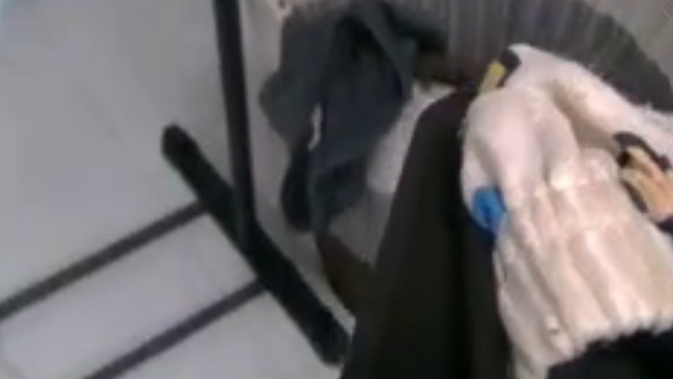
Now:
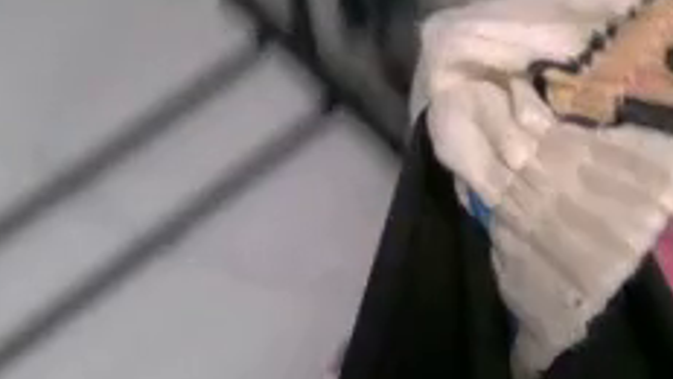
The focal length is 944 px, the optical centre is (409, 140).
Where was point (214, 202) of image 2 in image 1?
[122, 369]
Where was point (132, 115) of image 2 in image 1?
[50, 263]
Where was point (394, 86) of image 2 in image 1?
[328, 279]
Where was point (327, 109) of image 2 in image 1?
[254, 291]
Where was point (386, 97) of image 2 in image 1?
[319, 288]
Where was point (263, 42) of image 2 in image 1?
[197, 210]
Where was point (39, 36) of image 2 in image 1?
out of view
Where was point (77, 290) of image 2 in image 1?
out of view
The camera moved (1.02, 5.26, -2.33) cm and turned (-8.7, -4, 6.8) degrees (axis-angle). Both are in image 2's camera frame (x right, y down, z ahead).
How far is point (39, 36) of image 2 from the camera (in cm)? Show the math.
In image 1: out of view, so can't triangulate
Depth ~ 128.6 cm
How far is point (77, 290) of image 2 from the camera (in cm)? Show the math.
In image 1: out of view, so can't triangulate
Depth ~ 108.9 cm
